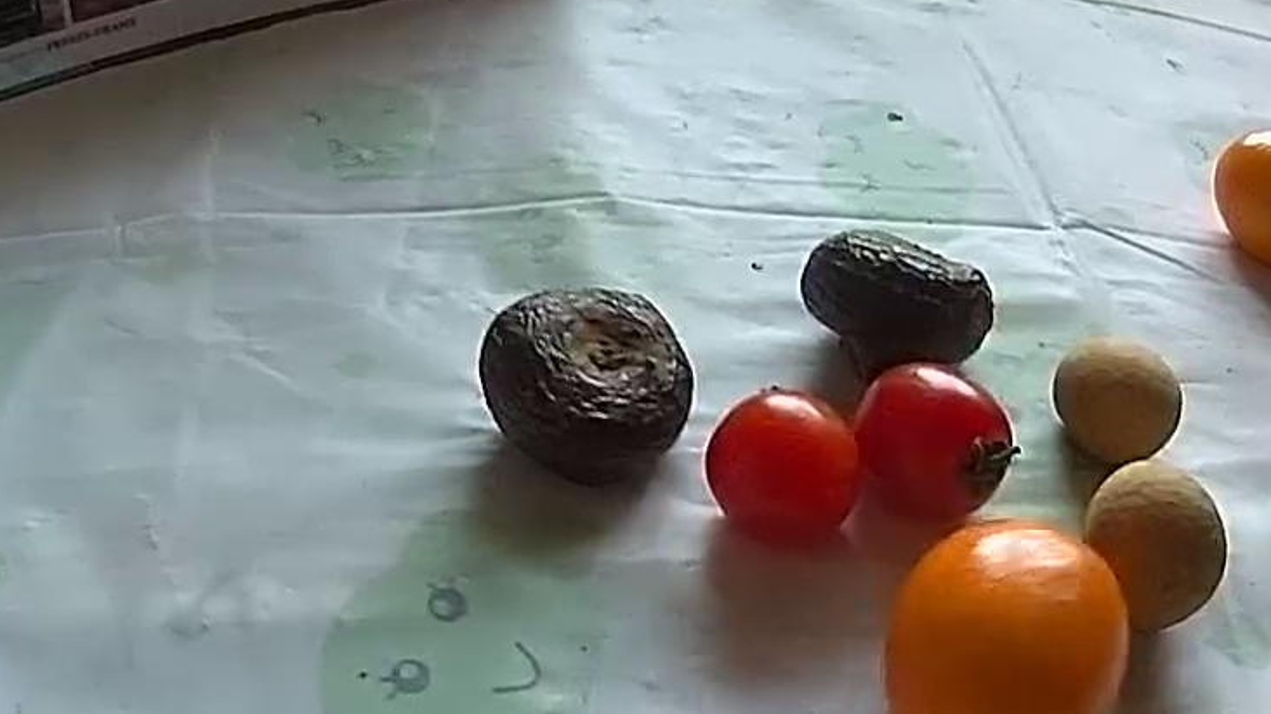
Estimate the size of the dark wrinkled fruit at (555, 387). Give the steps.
True span ≈ 3.8 cm
Edges: (481, 387), (693, 387)
Span in the image = 693 - 481 = 212 px
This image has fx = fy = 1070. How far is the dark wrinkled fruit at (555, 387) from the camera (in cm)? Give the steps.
Distance = focal length × true span / span in the image = 1070 × 3.8 / 212 = 19.2 cm
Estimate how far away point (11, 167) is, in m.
0.288
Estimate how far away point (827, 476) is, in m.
0.177
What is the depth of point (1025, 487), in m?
0.200
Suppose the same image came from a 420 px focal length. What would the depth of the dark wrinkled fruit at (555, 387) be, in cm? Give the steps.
Distance = focal length × true span / span in the image = 420 × 3.8 / 212 = 7.5 cm
